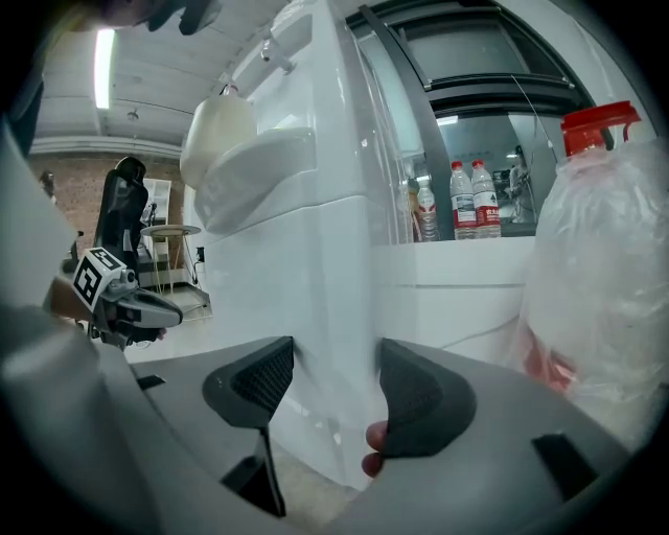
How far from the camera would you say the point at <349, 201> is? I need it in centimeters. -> About 7.7 centimeters.
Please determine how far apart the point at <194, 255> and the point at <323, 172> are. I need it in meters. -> About 2.435 meters.
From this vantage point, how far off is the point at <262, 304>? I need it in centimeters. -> About 11.1 centimeters.
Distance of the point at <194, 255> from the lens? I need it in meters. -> About 1.676 meters.
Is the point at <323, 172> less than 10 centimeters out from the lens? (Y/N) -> Y.
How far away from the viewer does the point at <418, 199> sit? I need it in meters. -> About 0.490 meters.
